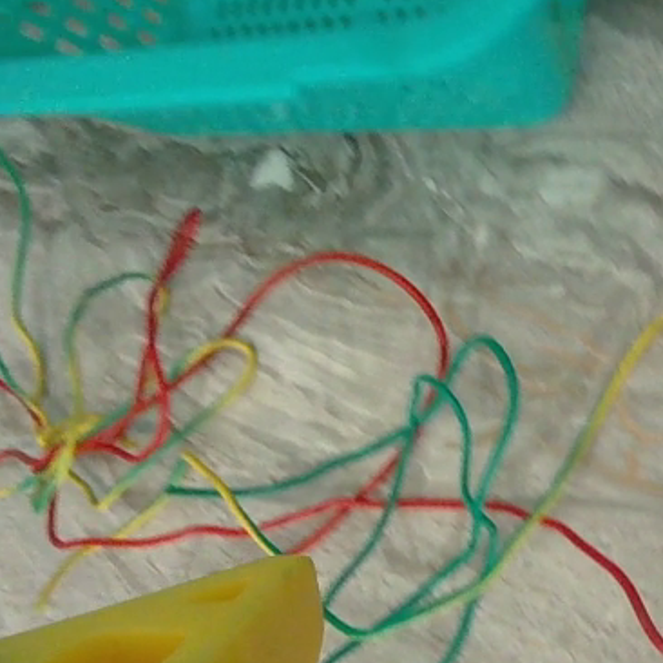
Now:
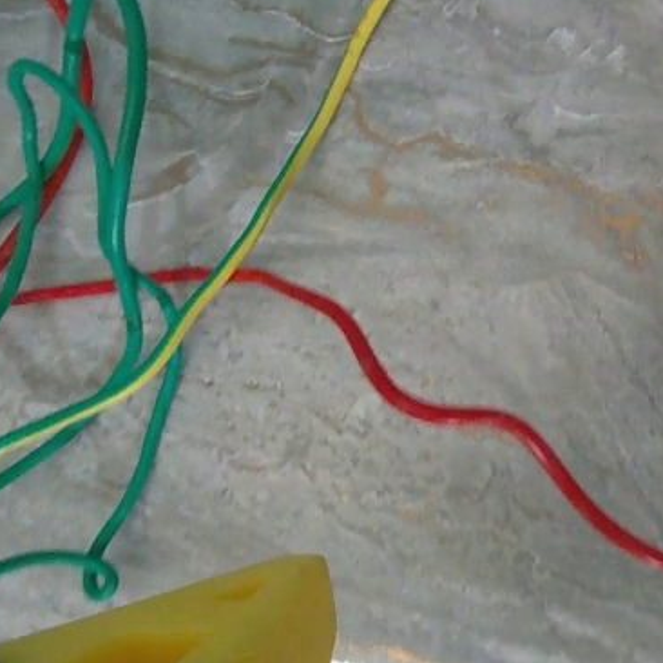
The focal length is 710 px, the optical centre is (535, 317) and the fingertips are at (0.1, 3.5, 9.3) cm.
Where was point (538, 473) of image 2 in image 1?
out of view
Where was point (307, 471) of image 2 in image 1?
[571, 654]
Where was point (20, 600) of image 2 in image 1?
out of view
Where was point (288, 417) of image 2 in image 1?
[561, 614]
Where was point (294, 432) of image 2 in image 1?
[564, 624]
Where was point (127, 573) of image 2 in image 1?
out of view
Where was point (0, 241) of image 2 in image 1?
[380, 462]
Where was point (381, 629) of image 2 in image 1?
out of view
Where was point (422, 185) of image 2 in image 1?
[662, 468]
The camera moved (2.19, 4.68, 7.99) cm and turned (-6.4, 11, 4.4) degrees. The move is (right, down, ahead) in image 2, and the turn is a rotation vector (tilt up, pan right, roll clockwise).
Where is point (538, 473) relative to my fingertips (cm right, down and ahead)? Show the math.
Match in image 1: out of view, so can't triangulate
Depth by eye ≈ 13.5 cm
Right of the camera = (x − centre x) × depth / focal length = (538 − 535) × 13.5 / 710 = 0.1 cm
Down from the camera = (y − centre y) × depth / focal length = (473 − 317) × 13.5 / 710 = 3.0 cm
From the fingertips = (right, down, depth) − fingertips = (0.1, 3.0, 13.5) − (0.1, 3.5, 9.3) = (0.0, -0.5, 4.2) cm
If I closed now, would that point be between the fingertips? no
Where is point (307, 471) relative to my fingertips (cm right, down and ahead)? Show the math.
Match in image 1: (571, 654)
Lens distortion: small
Without the rotation = (571, 654) rotated by (6.4, -11, -4.4) degrees = (457, 564)
Disparity in x = 457 − 307 = 150 px
Pixels from centre = 457 − 535 = -78 px
Depth = (focal length × move right − pixels from centre × move ahead) / disparity = (710 × 2.19 − (-78) × 7.99) / 150 = (1554.9 − (-623.22)) / 150 = 2178.12 / 150 = 14.5 cm
Right of the camera = (x − centre x) × depth / focal length = (307 − 535) × 14.5 / 710 = -4.7 cm
Down from the camera = (y − centre y) × depth / focal length = (471 − 317) × 14.5 / 710 = 3.1 cm
From the fingertips = (right, down, depth) − fingertips = (-4.7, 3.1, 14.5) − (0.1, 3.5, 9.3) = (-4.8, -0.4, 5.2) cm
If I closed now, would that point be between the fingertips? no
